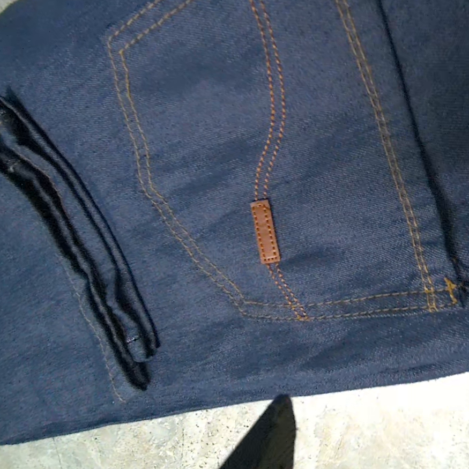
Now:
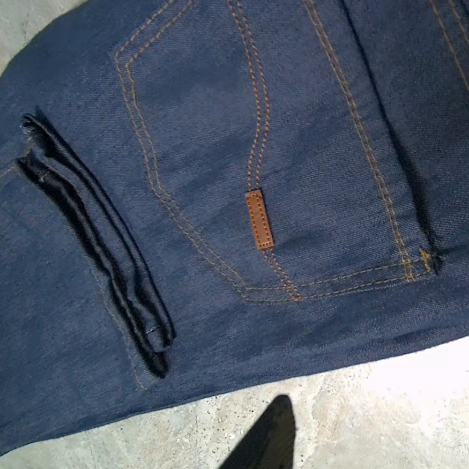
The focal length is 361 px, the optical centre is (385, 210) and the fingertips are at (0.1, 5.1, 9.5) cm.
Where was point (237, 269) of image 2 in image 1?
[235, 282]
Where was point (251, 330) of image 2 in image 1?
[248, 347]
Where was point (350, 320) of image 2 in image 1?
[362, 346]
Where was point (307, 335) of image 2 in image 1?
[312, 358]
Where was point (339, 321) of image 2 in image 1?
[349, 346]
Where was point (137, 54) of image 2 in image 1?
[134, 41]
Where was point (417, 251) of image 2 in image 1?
[442, 280]
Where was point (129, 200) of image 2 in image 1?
[114, 199]
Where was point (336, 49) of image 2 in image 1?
[369, 58]
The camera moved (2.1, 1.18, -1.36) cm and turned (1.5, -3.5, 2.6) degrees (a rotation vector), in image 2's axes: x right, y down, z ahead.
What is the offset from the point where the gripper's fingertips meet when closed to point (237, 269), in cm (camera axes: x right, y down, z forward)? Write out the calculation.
In image 1: (235, 282)
Lens distortion: small
With the camera's turn undone = (235, 282) rotated by (-1.5, 3.5, -2.6) degrees = (263, 296)
Shift in y = 296 − 269 = 27 px
Pixels from centre = 296 − 210 = 86 px
Depth = (focal length × move down − pixels from centre × move ahead) ÷ shift = (361 × 1.18 − 86 × (-1.36)) ÷ 27 = (425.98 − (-116.96)) ÷ 27 = 542.94 ÷ 27 = 20.1 cm
Right of the camera ≈ -8.3 cm
Down from the camera ≈ 3.1 cm
From the fingertips = (right, down, depth) − fingertips = (-8.3, 3.1, 20.1) − (0.1, 5.1, 9.5) = (-8.4, -2.0, 10.6) cm
Would the fingertips close on that exact spot? no
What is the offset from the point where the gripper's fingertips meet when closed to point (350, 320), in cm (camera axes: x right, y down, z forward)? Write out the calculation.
In image 1: (362, 346)
Lens distortion: small
With the camera's turn undone = (362, 346) rotated by (-1.5, 3.5, -2.6) degrees = (390, 357)
Shift in x = 390 − 350 = 40 px
Pixels from centre = 390 − 385 = 5 px
Depth = (focal length × move right − pixels from centre × move ahead) ÷ shift = (361 × 2.1 − 5 × (-1.36)) ÷ 40 = (758.1 − (-6.8)) ÷ 40 = 764.9 ÷ 40 = 19.1 cm
Right of the camera ≈ -1.9 cm
Down from the camera ≈ 5.4 cm
From the fingertips = (right, down, depth) − fingertips = (-1.9, 5.4, 19.1) − (0.1, 5.1, 9.5) = (-2.0, 0.3, 9.6) cm
Would the fingertips close on that exact spot? no
